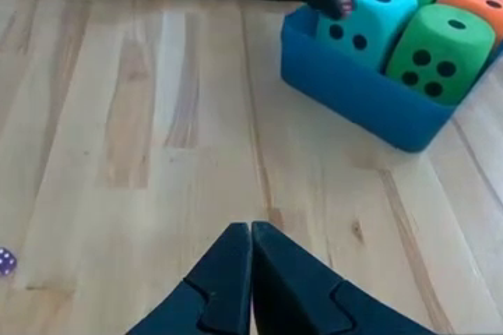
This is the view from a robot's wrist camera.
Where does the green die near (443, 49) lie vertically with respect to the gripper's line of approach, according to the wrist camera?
0.013 metres up
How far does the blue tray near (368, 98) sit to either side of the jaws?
0.132 metres to the right
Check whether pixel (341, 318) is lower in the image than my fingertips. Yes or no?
yes
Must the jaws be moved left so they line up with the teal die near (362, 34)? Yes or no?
no
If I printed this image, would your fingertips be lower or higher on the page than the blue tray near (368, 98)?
lower
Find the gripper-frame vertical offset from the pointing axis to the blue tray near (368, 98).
0.031 metres down
